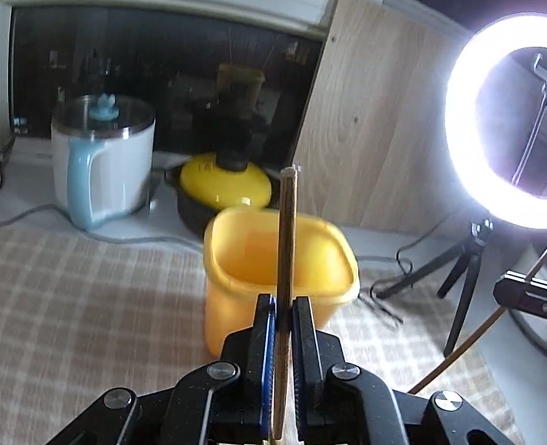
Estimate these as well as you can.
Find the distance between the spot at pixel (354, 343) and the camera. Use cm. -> I'd say 41.5 centimeters.
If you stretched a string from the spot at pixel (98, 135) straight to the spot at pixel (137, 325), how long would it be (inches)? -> Around 9.7 inches.
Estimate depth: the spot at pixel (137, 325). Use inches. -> The spot at pixel (137, 325) sits about 13.8 inches away.
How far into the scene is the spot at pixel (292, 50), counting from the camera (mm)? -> It's roughly 556 millimeters from the lens.
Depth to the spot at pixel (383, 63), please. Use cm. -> 49.6 centimeters or so.
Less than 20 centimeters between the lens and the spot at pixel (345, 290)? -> nope
